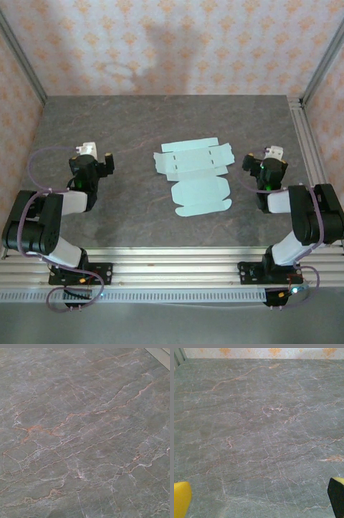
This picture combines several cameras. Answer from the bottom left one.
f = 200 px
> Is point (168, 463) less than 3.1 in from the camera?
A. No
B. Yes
A. No
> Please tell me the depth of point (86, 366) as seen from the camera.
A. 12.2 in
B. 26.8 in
A. 12.2 in
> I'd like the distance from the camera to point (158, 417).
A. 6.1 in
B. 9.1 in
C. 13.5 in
B. 9.1 in
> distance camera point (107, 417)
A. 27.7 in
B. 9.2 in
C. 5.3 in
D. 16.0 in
B. 9.2 in
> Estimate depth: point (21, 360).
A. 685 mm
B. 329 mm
B. 329 mm
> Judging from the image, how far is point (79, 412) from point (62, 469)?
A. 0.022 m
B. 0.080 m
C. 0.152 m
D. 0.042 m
B. 0.080 m
